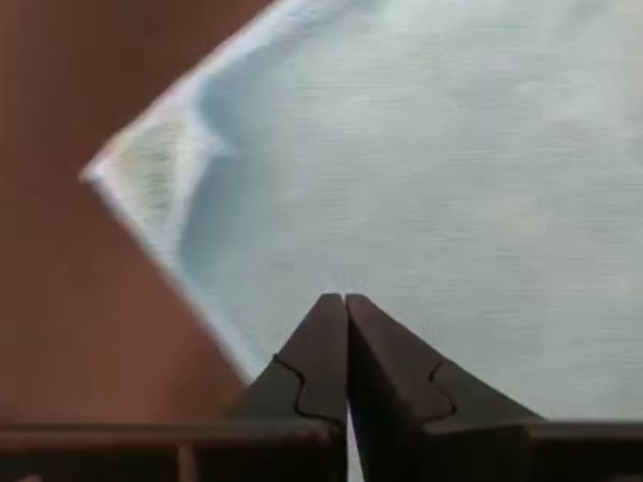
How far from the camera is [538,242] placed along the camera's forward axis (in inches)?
5.16

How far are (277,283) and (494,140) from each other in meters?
0.07

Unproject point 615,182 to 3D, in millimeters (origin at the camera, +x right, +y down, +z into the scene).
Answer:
(74, -15, 131)

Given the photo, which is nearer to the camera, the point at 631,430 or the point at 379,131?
the point at 631,430

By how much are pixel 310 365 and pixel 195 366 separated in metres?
0.07

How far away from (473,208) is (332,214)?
0.04 metres

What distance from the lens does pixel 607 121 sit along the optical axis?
5.25 inches

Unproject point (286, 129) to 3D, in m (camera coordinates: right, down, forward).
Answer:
(-0.010, -0.031, 0.139)

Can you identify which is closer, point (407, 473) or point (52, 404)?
point (407, 473)

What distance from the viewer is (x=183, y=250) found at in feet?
0.45

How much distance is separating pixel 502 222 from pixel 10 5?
158 millimetres

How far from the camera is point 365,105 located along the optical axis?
13.8 centimetres

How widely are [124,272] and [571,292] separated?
0.383 feet

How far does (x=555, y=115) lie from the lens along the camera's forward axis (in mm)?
134

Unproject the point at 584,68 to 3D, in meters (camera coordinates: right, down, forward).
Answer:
(0.069, -0.045, 0.135)

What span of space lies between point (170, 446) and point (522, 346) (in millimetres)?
112

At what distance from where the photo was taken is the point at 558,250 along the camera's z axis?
0.428ft

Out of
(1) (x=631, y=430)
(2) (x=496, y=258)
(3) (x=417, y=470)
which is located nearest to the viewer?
(1) (x=631, y=430)

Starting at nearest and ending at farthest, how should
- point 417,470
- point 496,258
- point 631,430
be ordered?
point 631,430, point 417,470, point 496,258

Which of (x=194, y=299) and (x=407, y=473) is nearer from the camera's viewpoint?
(x=407, y=473)

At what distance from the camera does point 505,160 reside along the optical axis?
5.28 inches

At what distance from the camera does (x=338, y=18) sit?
0.14 m

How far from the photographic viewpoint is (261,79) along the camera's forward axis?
0.14m
